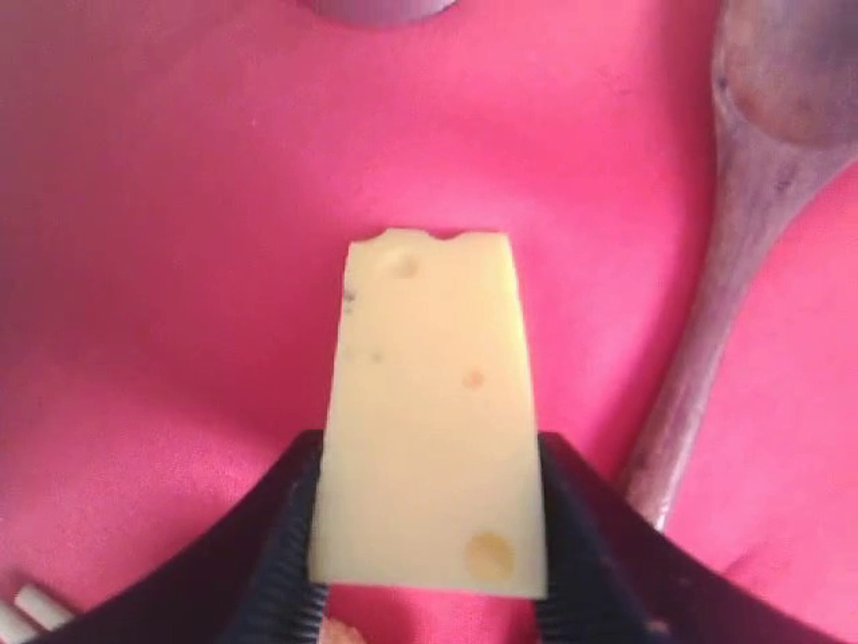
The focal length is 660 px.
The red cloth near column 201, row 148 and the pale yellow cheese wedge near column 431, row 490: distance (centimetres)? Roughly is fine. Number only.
9

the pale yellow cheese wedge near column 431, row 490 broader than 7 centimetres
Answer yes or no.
No

